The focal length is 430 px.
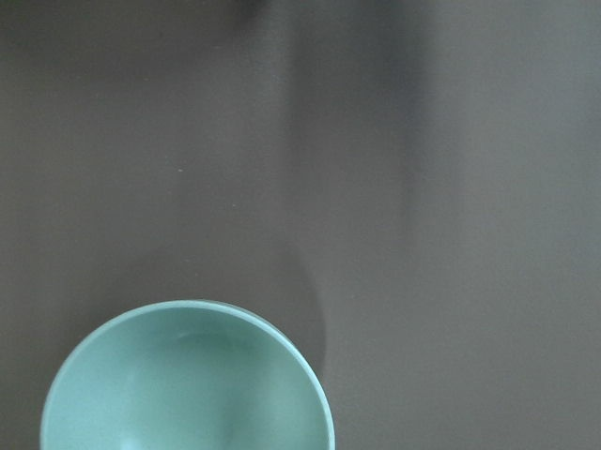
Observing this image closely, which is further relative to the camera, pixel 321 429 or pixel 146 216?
pixel 146 216

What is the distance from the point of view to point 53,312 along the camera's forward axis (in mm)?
250

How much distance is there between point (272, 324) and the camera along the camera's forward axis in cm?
25.2

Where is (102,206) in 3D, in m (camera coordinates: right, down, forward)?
(-0.113, -0.010, 0.246)

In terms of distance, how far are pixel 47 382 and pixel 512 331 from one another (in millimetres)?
273

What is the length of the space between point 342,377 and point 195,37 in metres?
0.211

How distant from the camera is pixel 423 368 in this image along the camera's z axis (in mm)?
255

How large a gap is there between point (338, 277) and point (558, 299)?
13.0 cm

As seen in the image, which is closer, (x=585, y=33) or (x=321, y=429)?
(x=321, y=429)

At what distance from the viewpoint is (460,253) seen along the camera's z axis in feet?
0.824

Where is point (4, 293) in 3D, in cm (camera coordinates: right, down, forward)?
(-17.1, 4.0, 24.8)

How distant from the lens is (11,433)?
9.98 inches

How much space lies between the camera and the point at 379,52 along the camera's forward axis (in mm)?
243

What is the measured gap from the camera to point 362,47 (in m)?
0.243

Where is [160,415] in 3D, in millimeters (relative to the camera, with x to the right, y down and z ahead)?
(-80, 109, 246)

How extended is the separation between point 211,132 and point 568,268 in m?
0.220

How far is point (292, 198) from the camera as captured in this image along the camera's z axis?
24.8 cm

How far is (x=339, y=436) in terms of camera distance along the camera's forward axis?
25.6 centimetres

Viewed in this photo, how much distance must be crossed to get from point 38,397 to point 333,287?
0.604ft

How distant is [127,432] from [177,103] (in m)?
0.185
